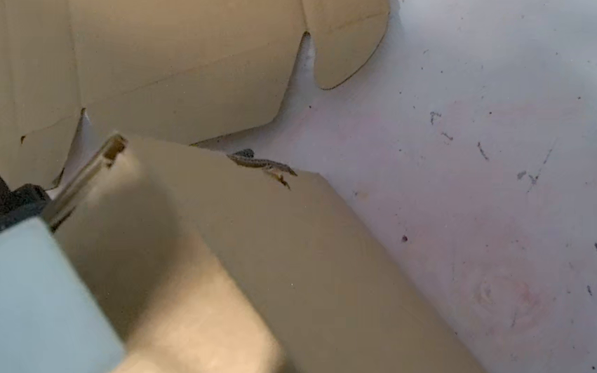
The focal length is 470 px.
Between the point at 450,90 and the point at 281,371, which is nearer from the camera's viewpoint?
the point at 281,371

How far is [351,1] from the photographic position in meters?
0.26

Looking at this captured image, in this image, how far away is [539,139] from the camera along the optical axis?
22.6cm

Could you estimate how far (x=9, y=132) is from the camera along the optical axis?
35.4cm

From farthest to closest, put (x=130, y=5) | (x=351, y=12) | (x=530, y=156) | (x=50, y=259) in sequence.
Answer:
1. (x=130, y=5)
2. (x=351, y=12)
3. (x=530, y=156)
4. (x=50, y=259)

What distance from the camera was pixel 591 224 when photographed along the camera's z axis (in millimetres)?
217

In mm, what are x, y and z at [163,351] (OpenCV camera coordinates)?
(-28, 33, 114)

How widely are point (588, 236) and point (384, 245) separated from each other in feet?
0.34

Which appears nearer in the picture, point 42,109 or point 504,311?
point 504,311

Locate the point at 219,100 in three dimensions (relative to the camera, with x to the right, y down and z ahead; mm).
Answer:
(-45, -50, 294)

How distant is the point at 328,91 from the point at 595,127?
142 millimetres

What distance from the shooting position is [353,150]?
0.26 m

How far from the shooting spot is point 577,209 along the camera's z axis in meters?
0.22

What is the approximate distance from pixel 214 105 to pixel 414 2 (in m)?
0.13

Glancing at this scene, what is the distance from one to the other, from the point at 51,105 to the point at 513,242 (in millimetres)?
303

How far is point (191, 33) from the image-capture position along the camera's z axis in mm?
302

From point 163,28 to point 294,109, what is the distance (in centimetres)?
10.3

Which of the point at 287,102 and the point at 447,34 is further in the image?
the point at 287,102

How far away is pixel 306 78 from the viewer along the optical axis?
275 millimetres

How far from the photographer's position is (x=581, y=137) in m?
0.22

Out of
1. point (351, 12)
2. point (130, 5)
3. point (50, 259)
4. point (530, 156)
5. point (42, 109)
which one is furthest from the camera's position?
point (42, 109)

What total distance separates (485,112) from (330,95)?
86 mm

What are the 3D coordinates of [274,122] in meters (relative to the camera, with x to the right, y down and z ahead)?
(-0.011, -0.036, 0.282)
